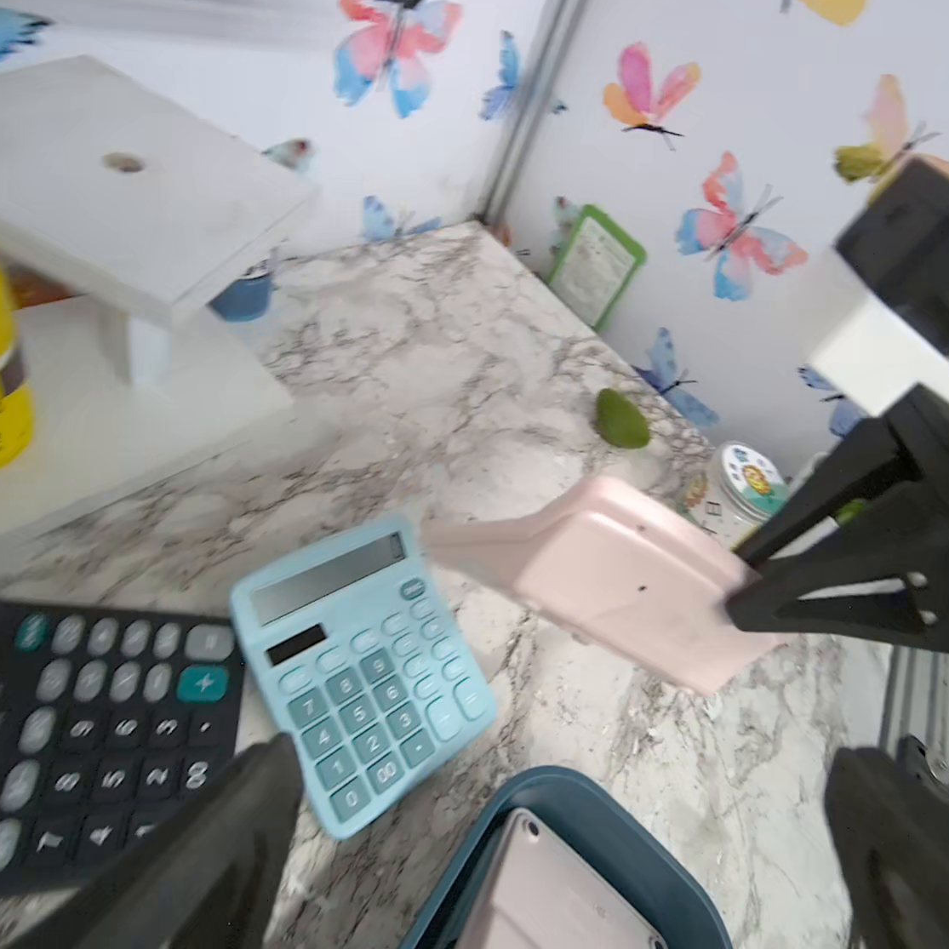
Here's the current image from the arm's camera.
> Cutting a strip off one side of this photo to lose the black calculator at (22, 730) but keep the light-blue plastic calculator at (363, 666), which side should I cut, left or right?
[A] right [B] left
B
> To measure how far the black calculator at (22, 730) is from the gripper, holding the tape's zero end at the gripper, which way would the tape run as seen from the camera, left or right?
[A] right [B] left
B
